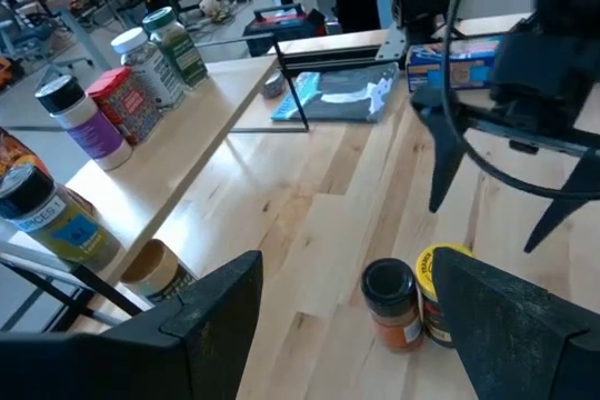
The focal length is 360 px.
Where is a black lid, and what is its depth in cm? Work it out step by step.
Location: (388, 276)
Edge pixels: (386, 258), (391, 316)
Size in the image = sqrt((391 - 386)**2 + (316 - 258)**2) = 58 px
Actual size ~ 4.7 cm
Depth = focal length * actual size / size in the image = 360 * 4.7 / 58 = 29.2 cm
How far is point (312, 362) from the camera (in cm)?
37.1
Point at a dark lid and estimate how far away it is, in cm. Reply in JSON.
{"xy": [22, 189], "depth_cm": 27.0}
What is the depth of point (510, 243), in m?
0.39
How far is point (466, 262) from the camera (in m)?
0.09
